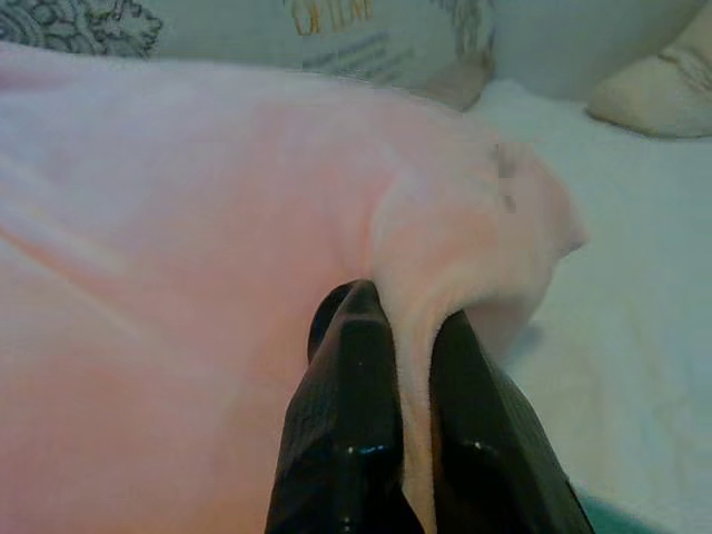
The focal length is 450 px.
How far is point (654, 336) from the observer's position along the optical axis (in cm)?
38.1

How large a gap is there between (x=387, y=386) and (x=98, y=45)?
1.274 feet

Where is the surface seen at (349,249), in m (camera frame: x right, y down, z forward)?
(-0.002, -0.004, 0.117)

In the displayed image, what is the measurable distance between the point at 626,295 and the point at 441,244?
415 mm

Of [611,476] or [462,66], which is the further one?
[462,66]

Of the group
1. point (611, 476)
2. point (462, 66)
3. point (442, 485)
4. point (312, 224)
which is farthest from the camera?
point (462, 66)

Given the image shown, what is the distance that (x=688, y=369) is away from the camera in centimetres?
35.1

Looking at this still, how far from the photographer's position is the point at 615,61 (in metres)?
0.90

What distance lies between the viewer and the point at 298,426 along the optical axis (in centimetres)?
6.1

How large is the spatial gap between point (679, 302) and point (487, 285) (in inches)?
17.03

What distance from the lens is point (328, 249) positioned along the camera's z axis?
0.12 meters

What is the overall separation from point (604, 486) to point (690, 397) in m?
0.11

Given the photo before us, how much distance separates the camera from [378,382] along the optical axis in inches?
2.39

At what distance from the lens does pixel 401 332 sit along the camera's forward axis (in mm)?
71

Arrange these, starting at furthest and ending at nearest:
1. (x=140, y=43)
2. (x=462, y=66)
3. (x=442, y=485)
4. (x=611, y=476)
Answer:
(x=462, y=66) > (x=140, y=43) > (x=611, y=476) > (x=442, y=485)

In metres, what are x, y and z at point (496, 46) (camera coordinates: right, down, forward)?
(0.309, -0.486, 0.999)

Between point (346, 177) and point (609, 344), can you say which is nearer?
point (346, 177)

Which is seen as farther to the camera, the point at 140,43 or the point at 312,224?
the point at 140,43

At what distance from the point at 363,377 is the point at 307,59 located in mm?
541

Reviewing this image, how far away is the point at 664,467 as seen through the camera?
285 millimetres

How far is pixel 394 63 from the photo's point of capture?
709 mm

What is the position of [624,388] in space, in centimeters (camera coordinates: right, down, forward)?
(19.9, 9.4, 33.6)
